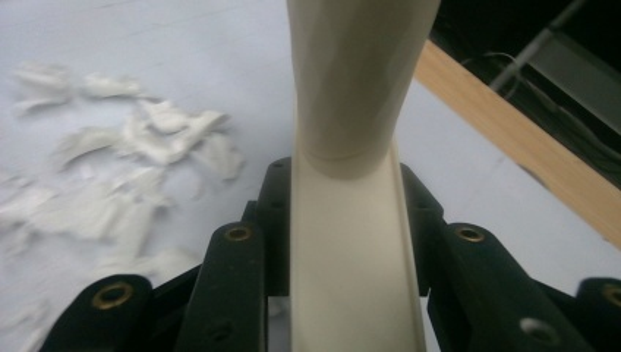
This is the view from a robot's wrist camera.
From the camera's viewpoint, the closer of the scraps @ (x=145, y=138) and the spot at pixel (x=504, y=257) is the spot at pixel (x=504, y=257).
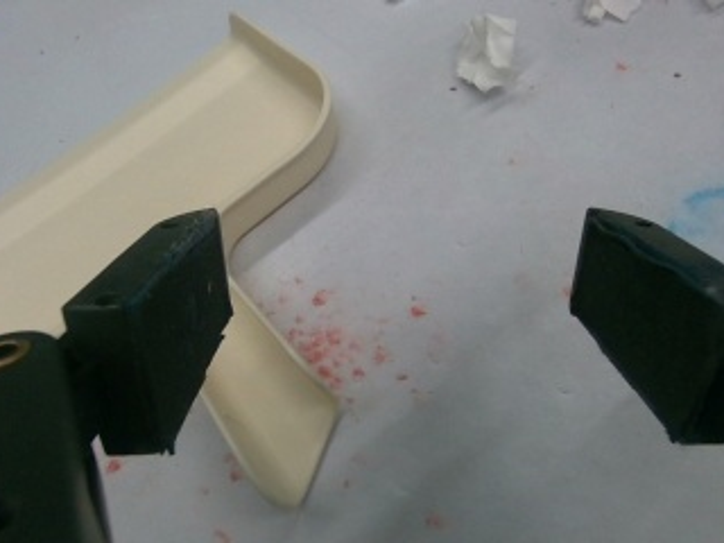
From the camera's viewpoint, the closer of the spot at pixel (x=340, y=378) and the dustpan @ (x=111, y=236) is the spot at pixel (x=340, y=378).
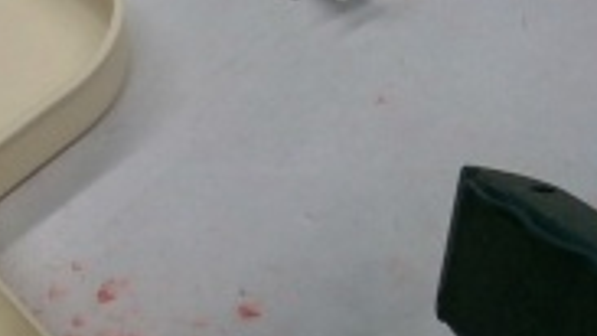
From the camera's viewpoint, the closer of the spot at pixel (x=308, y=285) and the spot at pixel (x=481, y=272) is the spot at pixel (x=481, y=272).
